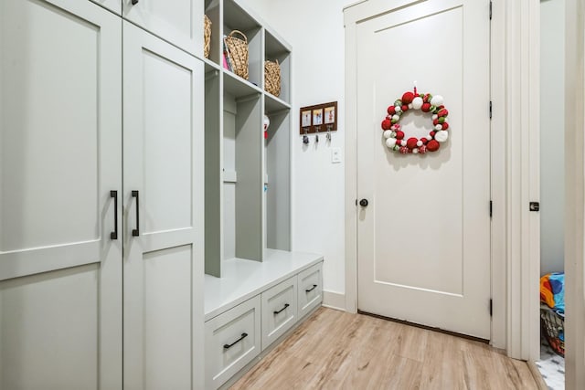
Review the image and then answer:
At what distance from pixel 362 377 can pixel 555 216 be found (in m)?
1.84

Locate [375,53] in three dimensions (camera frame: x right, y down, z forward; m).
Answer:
(0.62, -1.05, 2.08)

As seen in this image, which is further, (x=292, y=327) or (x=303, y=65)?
(x=303, y=65)

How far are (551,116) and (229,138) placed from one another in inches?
93.8

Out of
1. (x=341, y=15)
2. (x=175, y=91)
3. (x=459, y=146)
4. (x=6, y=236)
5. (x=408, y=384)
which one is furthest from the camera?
(x=341, y=15)

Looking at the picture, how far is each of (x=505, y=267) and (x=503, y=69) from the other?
1.18 m

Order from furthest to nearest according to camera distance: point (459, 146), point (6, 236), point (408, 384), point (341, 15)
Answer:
point (341, 15)
point (459, 146)
point (408, 384)
point (6, 236)

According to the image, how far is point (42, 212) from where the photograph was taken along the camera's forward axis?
725 mm

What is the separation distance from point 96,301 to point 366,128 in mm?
1903

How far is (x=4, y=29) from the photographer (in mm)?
652

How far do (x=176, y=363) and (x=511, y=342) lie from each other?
5.83 ft

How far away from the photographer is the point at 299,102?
243 centimetres

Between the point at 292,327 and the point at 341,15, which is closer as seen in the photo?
the point at 292,327

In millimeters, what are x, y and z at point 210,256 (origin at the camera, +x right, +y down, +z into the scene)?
(-528, 395, 1804)

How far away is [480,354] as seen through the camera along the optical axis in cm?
161

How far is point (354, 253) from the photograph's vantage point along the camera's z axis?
2.16 metres

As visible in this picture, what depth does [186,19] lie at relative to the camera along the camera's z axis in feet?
3.54

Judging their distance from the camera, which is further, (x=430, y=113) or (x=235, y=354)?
(x=430, y=113)

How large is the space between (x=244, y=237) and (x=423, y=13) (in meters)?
2.05

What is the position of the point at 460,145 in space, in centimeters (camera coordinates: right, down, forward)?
(109, -32, 181)

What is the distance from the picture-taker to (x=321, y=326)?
195 centimetres

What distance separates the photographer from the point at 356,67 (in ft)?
7.03

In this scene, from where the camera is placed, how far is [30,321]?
2.32ft
